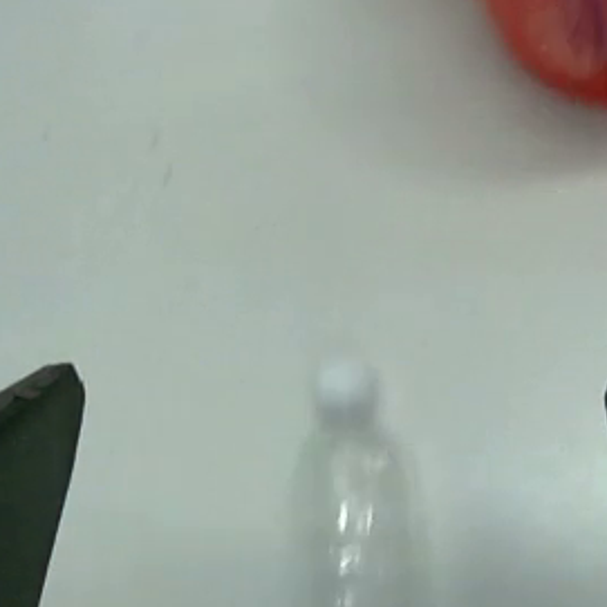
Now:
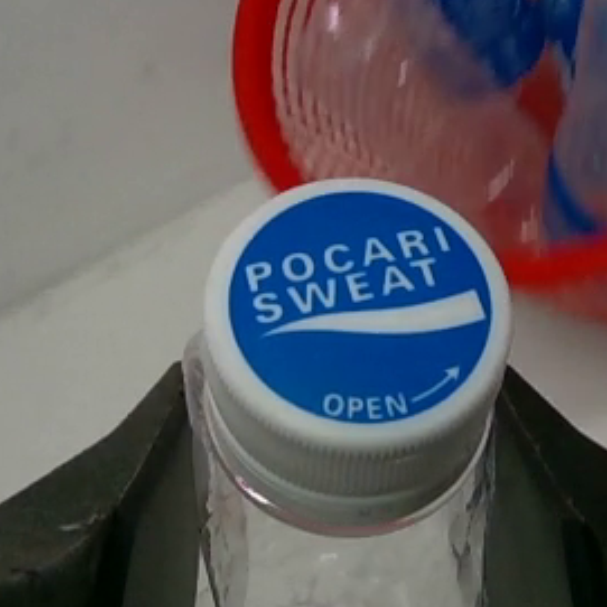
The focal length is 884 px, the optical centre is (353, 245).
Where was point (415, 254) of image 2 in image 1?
moved
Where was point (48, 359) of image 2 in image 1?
[1, 30]
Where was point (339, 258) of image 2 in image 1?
moved
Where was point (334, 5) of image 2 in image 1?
out of view
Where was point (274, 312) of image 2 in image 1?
moved
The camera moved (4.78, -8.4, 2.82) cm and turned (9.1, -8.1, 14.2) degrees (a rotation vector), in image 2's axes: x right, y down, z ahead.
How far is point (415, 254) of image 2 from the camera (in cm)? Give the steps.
In image 1: it moved, so can't triangulate
Depth by eye ≈ 10.8 cm
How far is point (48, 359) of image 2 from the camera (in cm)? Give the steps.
In image 1: (1, 30)
Lens distortion: small
With the camera's turn undone = (1, 30) rotated by (-9.1, 8.1, -14.2) degrees = (121, 251)
Shift in y = 251 − 359 = -108 px
Pixels from centre = 251 − 245 = 6 px
Depth = (focal length × move down − pixels from centre × move ahead) / shift = (884 × (-8.4) − 6 × 2.82) / (-108) = (-7425.6 − 16.92) / (-108) = -7442.52 / (-108) = 68.9 cm
